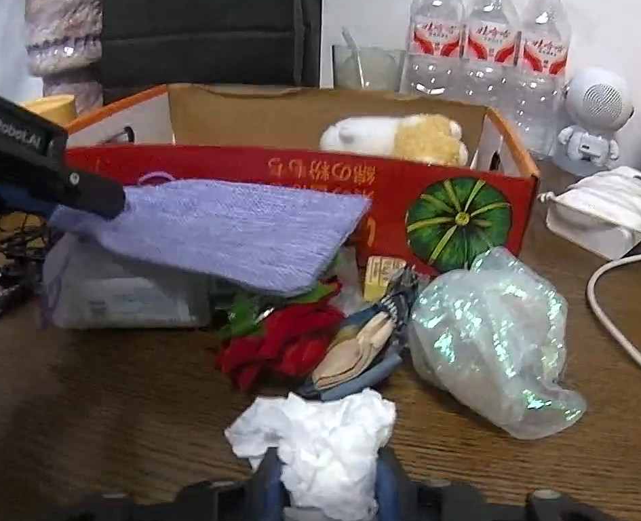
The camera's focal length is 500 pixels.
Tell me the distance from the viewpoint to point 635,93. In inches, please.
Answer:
About 20.9 in from the camera.
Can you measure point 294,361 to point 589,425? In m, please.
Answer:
Approximately 0.132 m.
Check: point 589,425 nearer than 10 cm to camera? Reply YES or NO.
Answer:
NO.
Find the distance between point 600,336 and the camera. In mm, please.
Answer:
250 mm from the camera.
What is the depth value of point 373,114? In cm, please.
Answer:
47.0 cm, roughly.
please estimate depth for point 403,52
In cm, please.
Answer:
It's 57.3 cm away.
